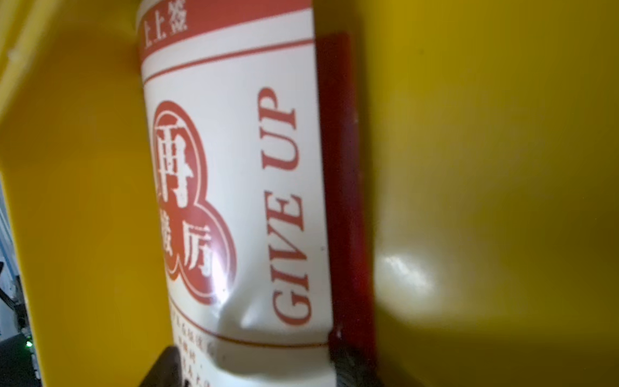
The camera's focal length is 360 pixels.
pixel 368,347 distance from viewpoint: 97 millimeters
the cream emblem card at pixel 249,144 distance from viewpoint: 75 millimeters
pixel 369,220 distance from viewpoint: 91 millimeters
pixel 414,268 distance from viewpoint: 88 millimeters
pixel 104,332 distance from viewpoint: 139 millimeters
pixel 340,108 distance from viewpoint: 83 millimeters
